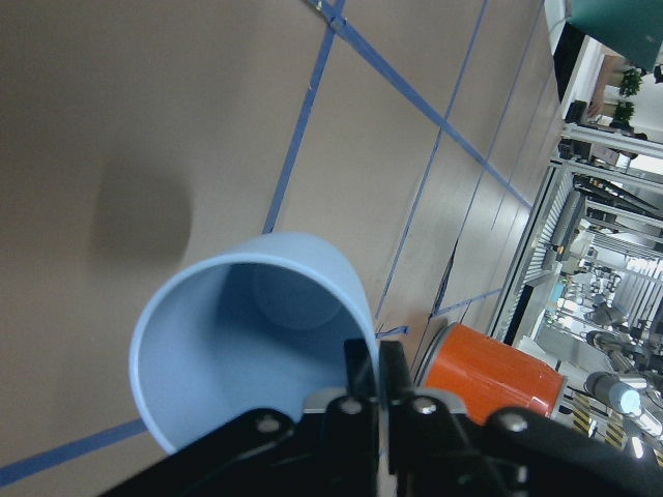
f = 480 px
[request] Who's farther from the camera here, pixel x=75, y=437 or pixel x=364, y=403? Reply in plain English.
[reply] I think pixel x=75, y=437.
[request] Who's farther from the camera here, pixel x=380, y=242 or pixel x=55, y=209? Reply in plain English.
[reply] I think pixel x=380, y=242.
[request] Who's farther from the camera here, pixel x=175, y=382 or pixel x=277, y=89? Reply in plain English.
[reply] I think pixel x=277, y=89.
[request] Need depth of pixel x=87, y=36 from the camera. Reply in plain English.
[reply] It's about 6.4 in away.
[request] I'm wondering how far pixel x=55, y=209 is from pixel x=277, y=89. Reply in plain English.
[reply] Looks like 5.2 in.
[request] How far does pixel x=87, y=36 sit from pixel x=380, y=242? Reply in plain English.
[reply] About 12.9 in, straight-line.
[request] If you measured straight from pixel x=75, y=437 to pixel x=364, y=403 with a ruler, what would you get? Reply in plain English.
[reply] Estimated: 6.8 in.
